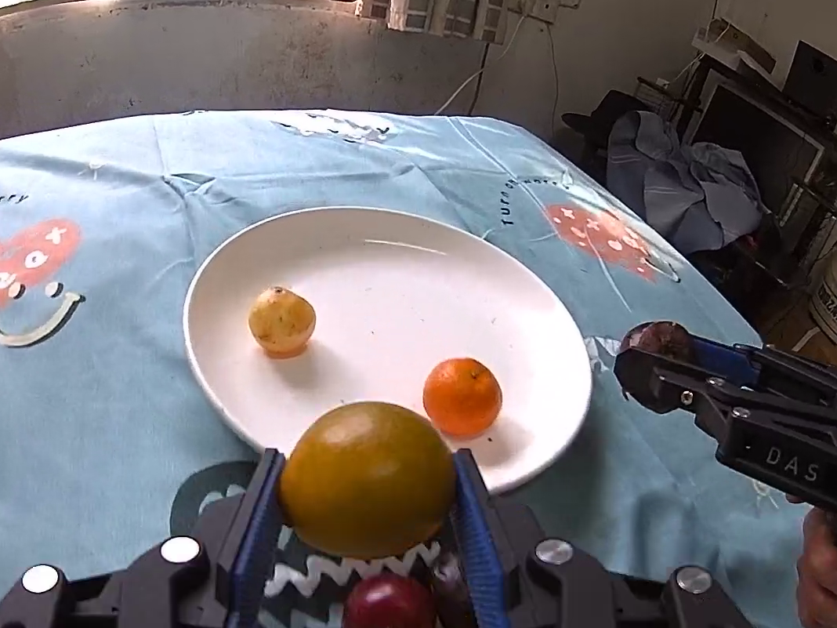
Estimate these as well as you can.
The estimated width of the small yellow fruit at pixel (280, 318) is 4 cm.
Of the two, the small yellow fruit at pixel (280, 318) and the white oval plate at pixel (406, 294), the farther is the white oval plate.
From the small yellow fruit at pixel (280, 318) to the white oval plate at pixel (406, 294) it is 11 cm.
